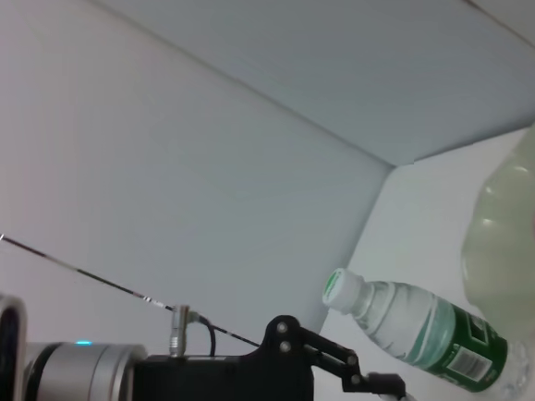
max dimension of the bottle at x=419, y=328: 7.1 inches
true width of the bottle at x=419, y=328: 2.3 inches
